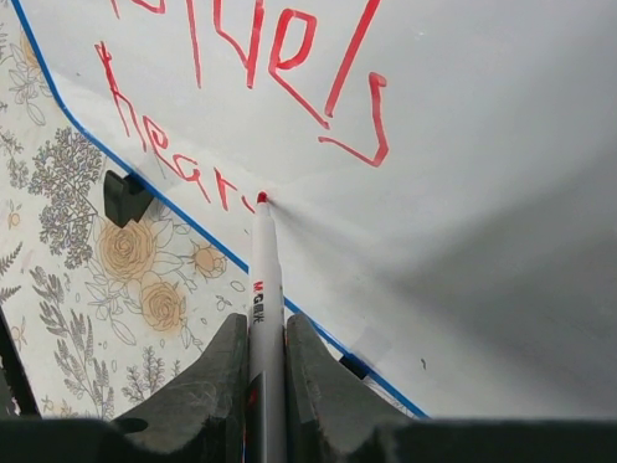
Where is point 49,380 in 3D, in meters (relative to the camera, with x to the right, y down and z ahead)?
(-0.160, 0.092, 0.316)

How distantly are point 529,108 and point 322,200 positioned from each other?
7.7 centimetres

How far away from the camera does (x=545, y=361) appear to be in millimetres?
139

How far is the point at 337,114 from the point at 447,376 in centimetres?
9.8

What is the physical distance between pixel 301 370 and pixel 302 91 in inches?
2.85

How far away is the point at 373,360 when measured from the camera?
0.708ft

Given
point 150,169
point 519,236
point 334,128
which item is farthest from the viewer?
point 150,169

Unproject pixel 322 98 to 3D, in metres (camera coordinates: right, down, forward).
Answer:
(0.003, -0.033, 0.135)

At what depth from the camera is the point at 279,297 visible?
149 millimetres

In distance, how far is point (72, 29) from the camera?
21.1cm

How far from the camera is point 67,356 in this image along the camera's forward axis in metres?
0.311

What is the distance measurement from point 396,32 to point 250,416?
82mm

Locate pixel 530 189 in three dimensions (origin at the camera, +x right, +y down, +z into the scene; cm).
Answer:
(4.3, -0.8, 10.8)

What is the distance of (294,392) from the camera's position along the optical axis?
0.311 feet

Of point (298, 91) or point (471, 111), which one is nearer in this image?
point (471, 111)

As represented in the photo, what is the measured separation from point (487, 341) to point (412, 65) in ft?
0.269

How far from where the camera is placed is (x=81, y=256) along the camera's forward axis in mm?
312

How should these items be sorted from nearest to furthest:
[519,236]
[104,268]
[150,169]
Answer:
[519,236], [150,169], [104,268]

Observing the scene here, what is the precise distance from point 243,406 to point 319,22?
0.273 feet

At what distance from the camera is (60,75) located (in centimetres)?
25.3

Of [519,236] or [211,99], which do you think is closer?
[519,236]

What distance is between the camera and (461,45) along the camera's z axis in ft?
0.323

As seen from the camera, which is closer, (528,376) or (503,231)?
(503,231)
